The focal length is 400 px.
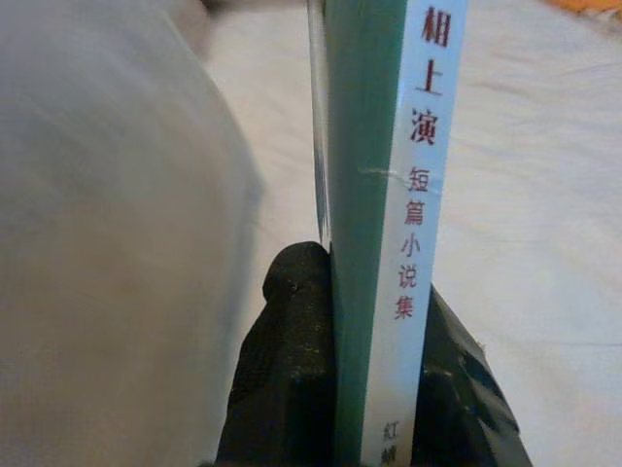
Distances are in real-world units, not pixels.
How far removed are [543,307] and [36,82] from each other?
347 millimetres

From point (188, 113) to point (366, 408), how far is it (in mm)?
240

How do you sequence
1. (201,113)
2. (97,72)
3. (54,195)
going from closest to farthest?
(54,195), (97,72), (201,113)

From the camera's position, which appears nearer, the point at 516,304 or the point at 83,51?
the point at 83,51

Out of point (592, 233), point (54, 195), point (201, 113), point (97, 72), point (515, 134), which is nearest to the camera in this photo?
point (54, 195)

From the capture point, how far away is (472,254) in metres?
0.345

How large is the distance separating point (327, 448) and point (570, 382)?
0.269 meters

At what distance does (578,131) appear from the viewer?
471 millimetres

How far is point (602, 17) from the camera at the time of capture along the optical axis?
2.323 feet

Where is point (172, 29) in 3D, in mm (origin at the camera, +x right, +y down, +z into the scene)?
(-102, -147, 283)

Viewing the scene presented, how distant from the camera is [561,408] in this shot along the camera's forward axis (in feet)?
0.821

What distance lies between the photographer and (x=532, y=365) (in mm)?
271

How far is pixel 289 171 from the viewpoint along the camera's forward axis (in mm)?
455

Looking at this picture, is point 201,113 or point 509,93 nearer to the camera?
point 201,113

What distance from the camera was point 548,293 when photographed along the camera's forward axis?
31.2 cm

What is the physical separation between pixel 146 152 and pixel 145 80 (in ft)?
0.178

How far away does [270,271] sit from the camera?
0.083 m

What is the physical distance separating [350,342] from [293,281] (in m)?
0.018

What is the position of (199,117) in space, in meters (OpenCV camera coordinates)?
(-0.078, -0.080, 0.270)

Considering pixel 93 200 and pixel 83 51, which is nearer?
pixel 93 200

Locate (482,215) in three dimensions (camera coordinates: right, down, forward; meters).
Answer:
(0.161, -0.019, 0.381)

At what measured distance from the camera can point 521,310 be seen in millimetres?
302

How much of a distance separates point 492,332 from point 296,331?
0.882 feet
